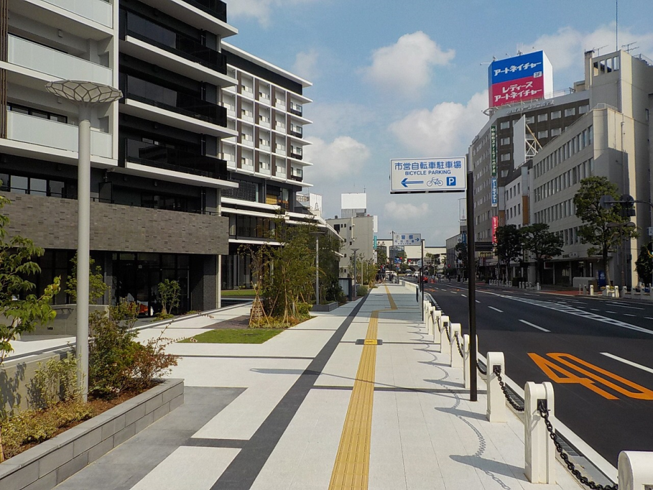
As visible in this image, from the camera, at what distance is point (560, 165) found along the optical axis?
64.4m

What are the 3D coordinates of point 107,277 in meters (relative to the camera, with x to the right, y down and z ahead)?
(-9.43, 1.41, 20.47)

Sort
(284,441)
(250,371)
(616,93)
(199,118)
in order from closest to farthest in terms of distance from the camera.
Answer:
(284,441)
(250,371)
(199,118)
(616,93)

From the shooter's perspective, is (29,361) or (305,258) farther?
(305,258)

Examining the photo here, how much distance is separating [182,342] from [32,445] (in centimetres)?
994

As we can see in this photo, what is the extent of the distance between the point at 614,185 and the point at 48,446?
5063cm

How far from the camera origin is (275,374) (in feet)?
34.4

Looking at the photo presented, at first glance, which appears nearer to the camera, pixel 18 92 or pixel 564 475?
pixel 564 475

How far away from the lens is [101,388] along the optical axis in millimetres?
6750

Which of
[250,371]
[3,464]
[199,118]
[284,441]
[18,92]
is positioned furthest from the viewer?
[199,118]

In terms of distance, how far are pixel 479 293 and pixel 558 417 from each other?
44.3 m

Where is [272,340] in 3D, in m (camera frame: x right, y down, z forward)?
(-1.78, 3.14, 15.66)

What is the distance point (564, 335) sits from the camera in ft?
56.7

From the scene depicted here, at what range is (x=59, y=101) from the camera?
1922 cm

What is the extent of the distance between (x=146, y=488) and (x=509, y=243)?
69.7m

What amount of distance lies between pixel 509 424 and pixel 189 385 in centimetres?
592

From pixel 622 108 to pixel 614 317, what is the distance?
158ft

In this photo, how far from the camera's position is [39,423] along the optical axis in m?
5.34

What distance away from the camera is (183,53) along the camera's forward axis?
25.0m

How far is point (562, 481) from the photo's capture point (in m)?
5.18

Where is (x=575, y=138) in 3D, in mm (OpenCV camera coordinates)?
(31224, -13313, 59594)

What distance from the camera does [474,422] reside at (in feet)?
23.6

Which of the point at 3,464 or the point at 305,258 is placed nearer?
the point at 3,464
